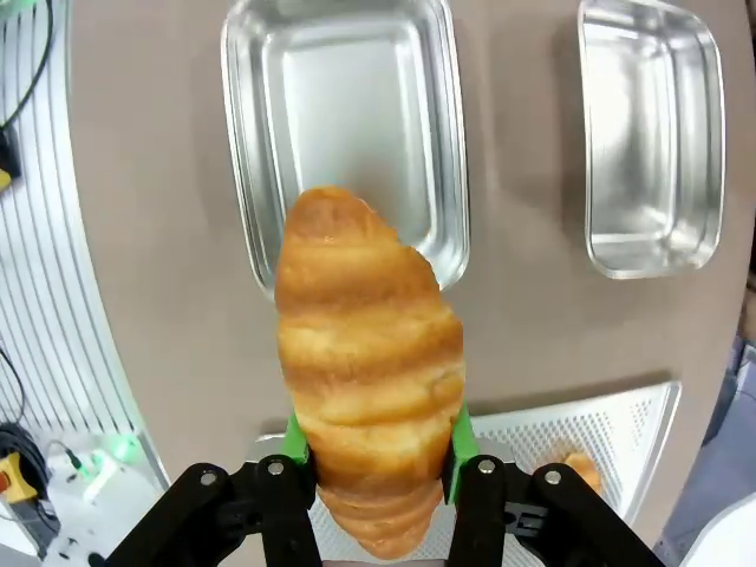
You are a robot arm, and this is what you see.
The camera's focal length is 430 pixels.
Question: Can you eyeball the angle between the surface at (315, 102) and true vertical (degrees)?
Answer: 89

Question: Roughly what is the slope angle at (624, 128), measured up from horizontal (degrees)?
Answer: 1

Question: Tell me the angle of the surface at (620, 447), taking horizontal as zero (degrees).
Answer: 0

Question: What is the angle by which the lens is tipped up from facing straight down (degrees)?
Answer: 19

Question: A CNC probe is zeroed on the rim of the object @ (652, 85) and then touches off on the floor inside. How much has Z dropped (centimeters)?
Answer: 5.3

